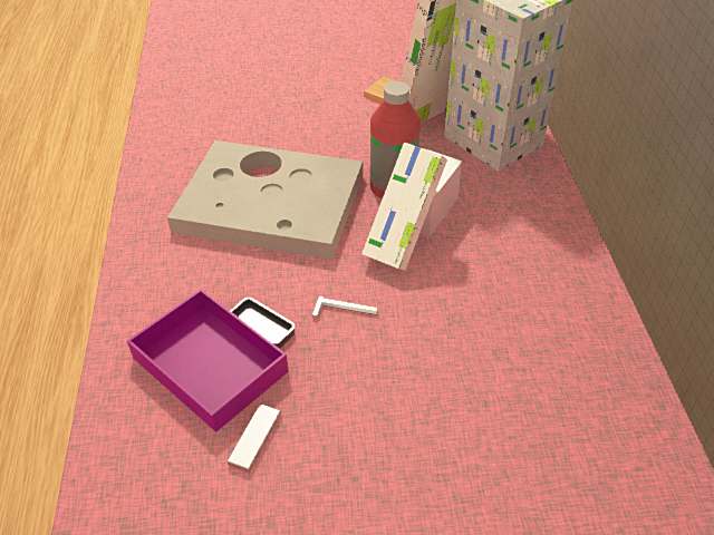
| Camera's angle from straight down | 44° |
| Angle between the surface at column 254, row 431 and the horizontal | 0° |
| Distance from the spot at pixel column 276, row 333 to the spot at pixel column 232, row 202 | 0.20 m |
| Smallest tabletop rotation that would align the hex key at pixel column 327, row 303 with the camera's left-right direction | 13° |
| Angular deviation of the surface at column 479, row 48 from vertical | 0° |
